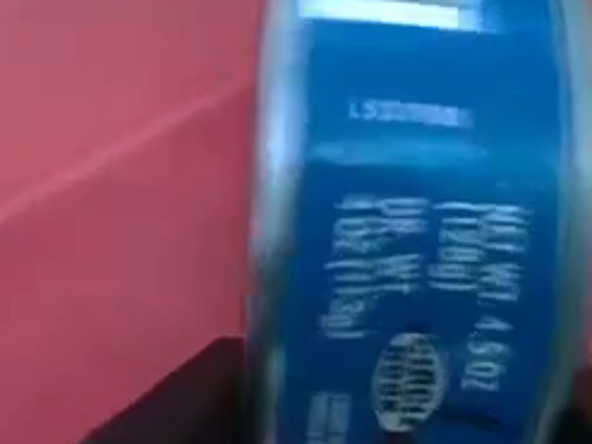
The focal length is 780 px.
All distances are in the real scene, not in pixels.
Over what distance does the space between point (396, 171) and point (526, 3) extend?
0.079 ft

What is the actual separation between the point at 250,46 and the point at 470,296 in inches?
4.25

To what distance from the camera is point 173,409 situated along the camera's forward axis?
0.081 meters

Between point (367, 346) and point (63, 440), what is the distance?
9.6 cm

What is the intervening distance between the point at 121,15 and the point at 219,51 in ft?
0.073

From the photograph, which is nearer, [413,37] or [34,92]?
[413,37]

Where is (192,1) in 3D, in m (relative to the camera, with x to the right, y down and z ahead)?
(-0.022, -0.048, 0.170)

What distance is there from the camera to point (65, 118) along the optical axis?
0.163 m

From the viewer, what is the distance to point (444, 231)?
0.073 m

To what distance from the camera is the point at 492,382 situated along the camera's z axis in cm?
7.7

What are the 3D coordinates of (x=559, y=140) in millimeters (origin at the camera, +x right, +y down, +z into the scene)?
(25, -8, 73)

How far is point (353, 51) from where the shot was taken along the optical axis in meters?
0.075

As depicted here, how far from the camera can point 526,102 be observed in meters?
0.074

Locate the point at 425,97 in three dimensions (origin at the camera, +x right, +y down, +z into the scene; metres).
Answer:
(0.012, -0.012, 0.073)

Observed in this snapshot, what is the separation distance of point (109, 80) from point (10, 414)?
2.77 inches

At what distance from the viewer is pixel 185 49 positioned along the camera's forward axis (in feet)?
0.549

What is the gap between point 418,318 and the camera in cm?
7.5

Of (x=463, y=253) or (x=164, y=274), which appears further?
(x=164, y=274)

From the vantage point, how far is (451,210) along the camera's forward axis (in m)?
0.072

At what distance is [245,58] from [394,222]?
0.104 metres
